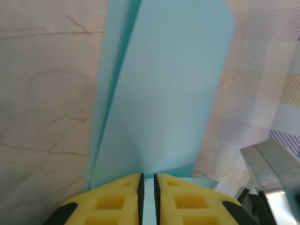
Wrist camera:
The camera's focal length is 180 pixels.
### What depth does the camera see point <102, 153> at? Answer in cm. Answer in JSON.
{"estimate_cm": 7.5}

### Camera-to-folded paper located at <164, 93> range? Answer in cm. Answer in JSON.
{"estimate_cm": 9.3}

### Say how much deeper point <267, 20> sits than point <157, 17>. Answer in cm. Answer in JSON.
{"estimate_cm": 13.2}

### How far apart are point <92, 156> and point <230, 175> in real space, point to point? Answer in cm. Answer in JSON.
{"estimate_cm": 26.1}

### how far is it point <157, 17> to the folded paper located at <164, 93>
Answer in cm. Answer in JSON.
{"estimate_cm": 3.5}

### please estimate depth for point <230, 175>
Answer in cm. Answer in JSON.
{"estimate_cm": 27.4}

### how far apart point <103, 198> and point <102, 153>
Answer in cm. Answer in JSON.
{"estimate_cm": 1.7}

